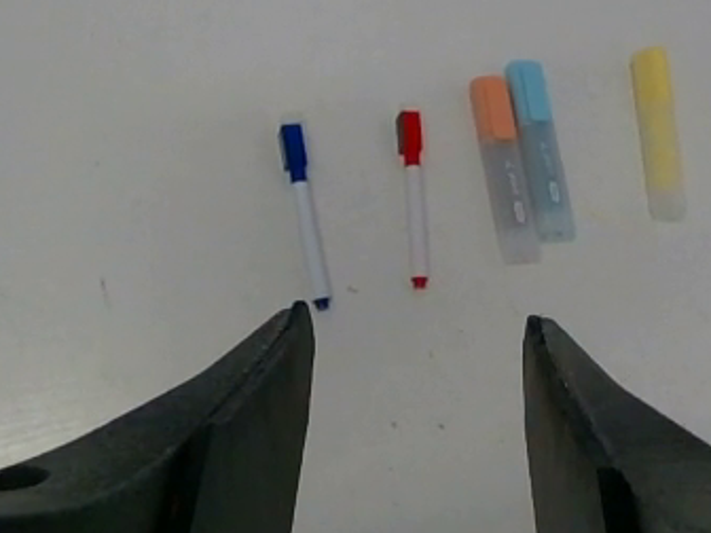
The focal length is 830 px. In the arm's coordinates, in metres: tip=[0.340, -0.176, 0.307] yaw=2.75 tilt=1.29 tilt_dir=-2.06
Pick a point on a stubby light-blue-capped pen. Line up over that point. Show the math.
Stubby light-blue-capped pen: at (540, 149)
Spot straight below the gripper: (247, 481)
Offset right in the picture ≈ 0.153 m
Offset up in the picture ≈ 0.203 m
Picture right, in the arm's axes = (cos(yaw), sin(yaw)) = (cos(2.75), sin(2.75)) = (-0.924, 0.382)
Picture up, in the arm's axes = (-sin(yaw), cos(yaw)) = (-0.382, -0.924)
Move = offset right × picture right + offset up × picture up = 0.153 × (-0.924, 0.382) + 0.203 × (-0.382, -0.924) = (-0.219, -0.129) m
New position = tip + move = (0.340, -0.176) + (-0.219, -0.129) = (0.121, -0.305) m
Length of the move = √((-0.219)² + (-0.129)²) = 0.254 m
Lined up to begin with (within 0.02 m)? 0.254 ≥ 0.02, so no
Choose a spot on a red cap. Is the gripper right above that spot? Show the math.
Red cap: at (411, 136)
Spot straight below the gripper: (247, 481)
Offset right in the picture ≈ 0.071 m
Offset up in the picture ≈ 0.196 m
Picture right, in the arm's axes = (cos(yaw), sin(yaw)) = (cos(2.75), sin(2.75)) = (-0.924, 0.382)
Picture up, in the arm's axes = (-sin(yaw), cos(yaw)) = (-0.382, -0.924)
Move = offset right × picture right + offset up × picture up = 0.071 × (-0.924, 0.382) + 0.196 × (-0.382, -0.924) = (-0.140, -0.154) m
New position = tip + move = (0.340, -0.176) + (-0.140, -0.154) = (0.200, -0.330) m
Length of the move = √((-0.140)² + (-0.154)²) = 0.208 m
Lined up (within 0.02 m)? 0.208 ≥ 0.02, so no
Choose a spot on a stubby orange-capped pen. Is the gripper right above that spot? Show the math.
Stubby orange-capped pen: at (504, 168)
Spot straight below the gripper: (247, 481)
Offset right in the picture ≈ 0.130 m
Offset up in the picture ≈ 0.187 m
Picture right, in the arm's axes = (cos(yaw), sin(yaw)) = (cos(2.75), sin(2.75)) = (-0.924, 0.382)
Picture up, in the arm's axes = (-sin(yaw), cos(yaw)) = (-0.382, -0.924)
Move = offset right × picture right + offset up × picture up = 0.130 × (-0.924, 0.382) + 0.187 × (-0.382, -0.924) = (-0.192, -0.123) m
New position = tip + move = (0.340, -0.176) + (-0.192, -0.123) = (0.148, -0.299) m
Length of the move = √((-0.192)² + (-0.123)²) = 0.228 m
Lined up (within 0.02 m)? 0.228 ≥ 0.02, so no
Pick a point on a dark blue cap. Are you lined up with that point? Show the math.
Dark blue cap: at (295, 151)
Spot straight below the gripper: (247, 481)
Offset right in the picture ≈ 0.005 m
Offset up in the picture ≈ 0.175 m
Picture right, in the arm's axes = (cos(yaw), sin(yaw)) = (cos(2.75), sin(2.75)) = (-0.924, 0.382)
Picture up, in the arm's axes = (-sin(yaw), cos(yaw)) = (-0.382, -0.924)
Move = offset right × picture right + offset up × picture up = 0.005 × (-0.924, 0.382) + 0.175 × (-0.382, -0.924) = (-0.071, -0.160) m
New position = tip + move = (0.340, -0.176) + (-0.071, -0.160) = (0.269, -0.336) m
Length of the move = √((-0.071)² + (-0.160)²) = 0.175 m
Lined up (within 0.02 m)? 0.175 ≥ 0.02, so no
